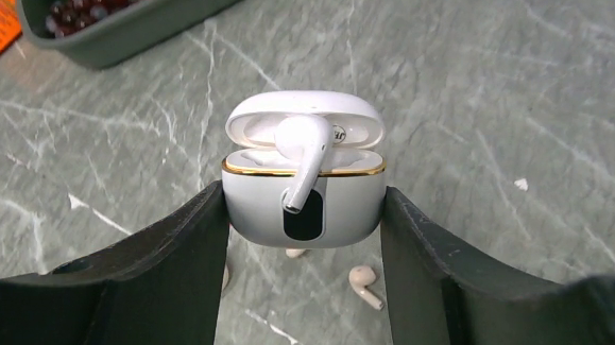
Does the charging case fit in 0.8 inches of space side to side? No.
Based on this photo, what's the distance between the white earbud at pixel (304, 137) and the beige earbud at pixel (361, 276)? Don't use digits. Seven inches.
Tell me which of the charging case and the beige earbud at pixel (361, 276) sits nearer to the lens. The charging case.
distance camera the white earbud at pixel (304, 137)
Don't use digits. Five inches.
